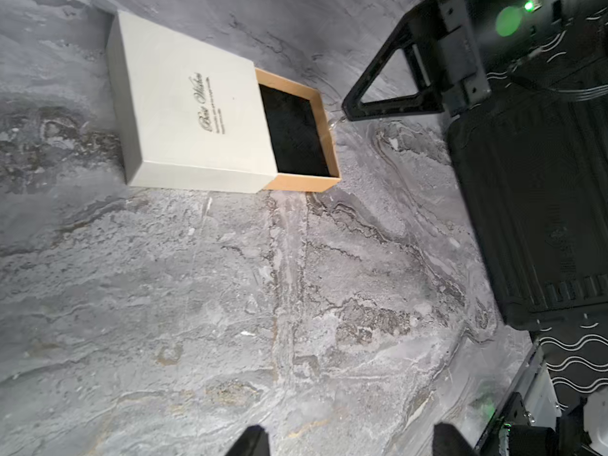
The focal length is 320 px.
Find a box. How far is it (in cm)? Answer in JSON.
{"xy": [203, 139], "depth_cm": 21.1}
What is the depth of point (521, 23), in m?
0.23
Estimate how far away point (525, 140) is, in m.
0.50
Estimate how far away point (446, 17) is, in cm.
21.4
